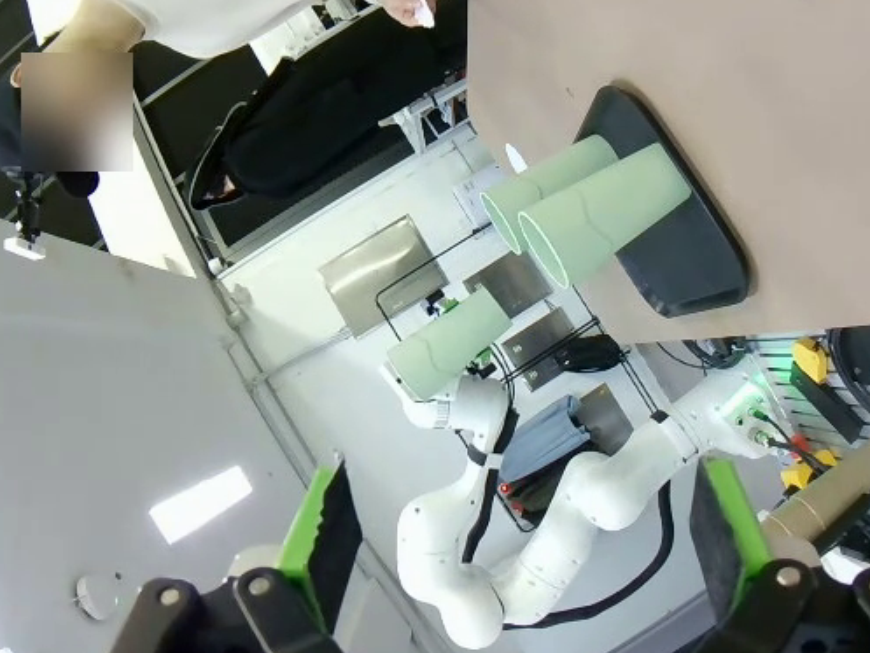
Can I get the width of the pale green cup at column 580, row 226?
(A) 0.9 centimeters (B) 1.8 centimeters (C) 7.0 centimeters (D) 3.6 centimeters
Answer: C
What would a ruler say the pale green cup at column 580, row 226 is, lengthwise?
(A) 70.6 centimeters (B) 34.8 centimeters (C) 17.2 centimeters (D) 8.5 centimeters
Answer: C
